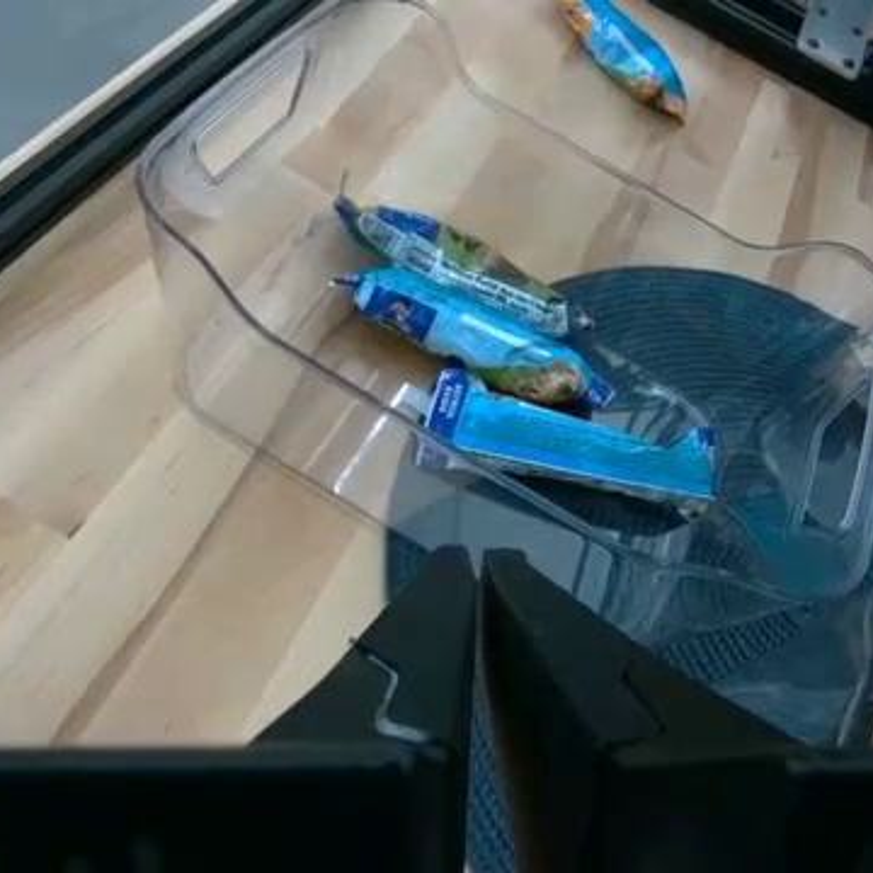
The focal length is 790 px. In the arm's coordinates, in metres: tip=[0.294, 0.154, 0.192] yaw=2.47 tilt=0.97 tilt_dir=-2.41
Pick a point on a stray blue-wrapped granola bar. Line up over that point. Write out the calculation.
Stray blue-wrapped granola bar: pixel (525, 364)
Going straight down, the gripper lands at: (311, 813)
Gap right in the picture ≈ 0.077 m
Gap up in the picture ≈ 0.175 m
Picture right, in the arm's axes = (cos(yaw), sin(yaw)) = (cos(2.47), sin(2.47)) = (-0.783, 0.622)
Picture up, in the arm's axes = (-sin(yaw), cos(yaw)) = (-0.622, -0.783)
Move = gap right * picture right + gap up * picture up = 0.077 * (-0.783, 0.622) + 0.175 * (-0.622, -0.783) = (-0.169, -0.089) m
Target = tip + move = (0.294, 0.154) + (-0.169, -0.089) = (0.125, 0.065) m
Distance to move = sqrt((-0.169)^2 + (-0.089)^2) = 0.191 m
Lined up already (within 0.02 m)? 0.191 >= 0.02, so no
